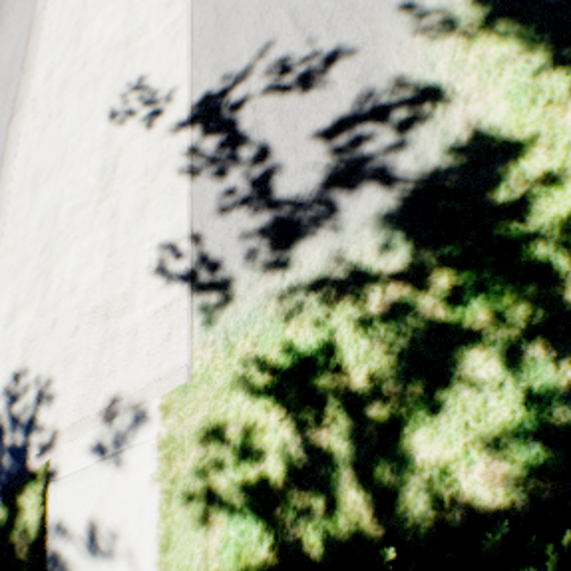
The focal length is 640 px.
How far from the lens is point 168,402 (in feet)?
17.1

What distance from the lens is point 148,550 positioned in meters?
4.59

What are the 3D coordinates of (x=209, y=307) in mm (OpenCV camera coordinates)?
(-656, 221, 5602)

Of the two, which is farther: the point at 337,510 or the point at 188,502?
the point at 188,502

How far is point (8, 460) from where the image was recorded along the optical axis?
6220 millimetres

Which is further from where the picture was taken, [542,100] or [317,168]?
[317,168]

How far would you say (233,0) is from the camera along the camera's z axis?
7806 millimetres

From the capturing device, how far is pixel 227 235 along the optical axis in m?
5.91

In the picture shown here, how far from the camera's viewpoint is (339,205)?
5251 mm

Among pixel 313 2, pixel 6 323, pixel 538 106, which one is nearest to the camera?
pixel 538 106

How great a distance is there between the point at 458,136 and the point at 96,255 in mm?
4006

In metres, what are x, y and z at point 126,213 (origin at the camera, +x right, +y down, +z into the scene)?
(-1.70, -0.72, 7.03)

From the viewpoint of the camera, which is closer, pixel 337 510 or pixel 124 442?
pixel 337 510

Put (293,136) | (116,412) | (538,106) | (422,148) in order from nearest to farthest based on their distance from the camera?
(538,106)
(422,148)
(116,412)
(293,136)

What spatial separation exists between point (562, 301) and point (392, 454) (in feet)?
4.52

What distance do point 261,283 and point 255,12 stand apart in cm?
356

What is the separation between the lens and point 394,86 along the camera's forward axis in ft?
18.1

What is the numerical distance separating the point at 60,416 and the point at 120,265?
1.64 m

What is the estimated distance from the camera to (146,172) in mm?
7199

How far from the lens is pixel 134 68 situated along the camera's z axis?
8464 mm

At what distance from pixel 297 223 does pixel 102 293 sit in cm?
236

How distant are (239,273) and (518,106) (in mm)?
2516

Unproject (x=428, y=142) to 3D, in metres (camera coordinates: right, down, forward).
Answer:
(1.10, -1.06, 5.01)
